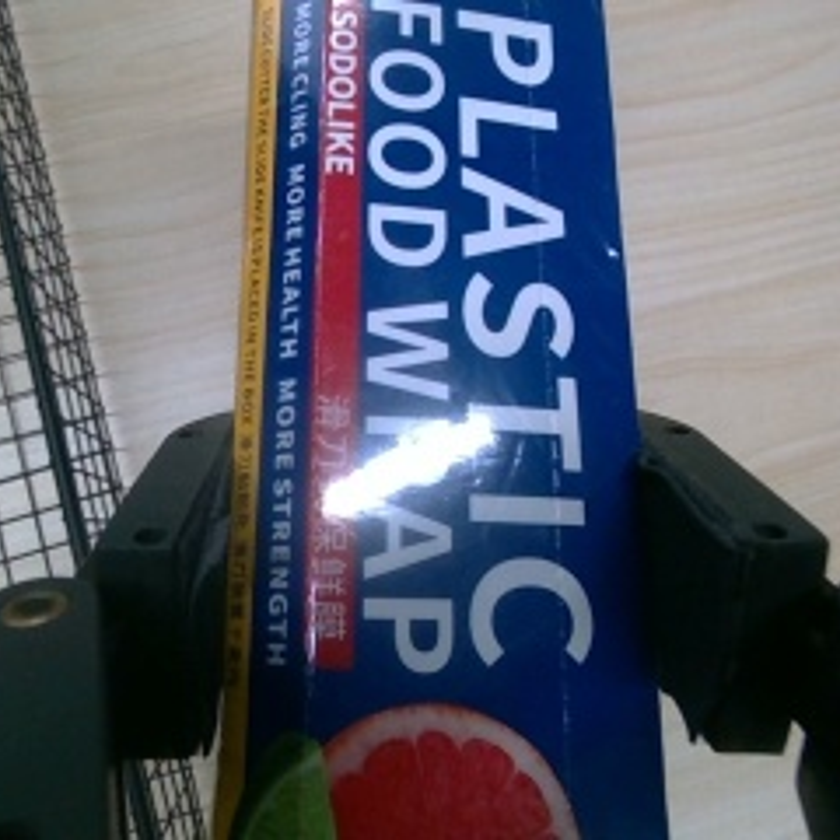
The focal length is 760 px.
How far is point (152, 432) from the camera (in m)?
0.252
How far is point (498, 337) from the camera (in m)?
0.089
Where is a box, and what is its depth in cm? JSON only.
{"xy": [442, 694], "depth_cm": 7.6}
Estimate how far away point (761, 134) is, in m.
0.288
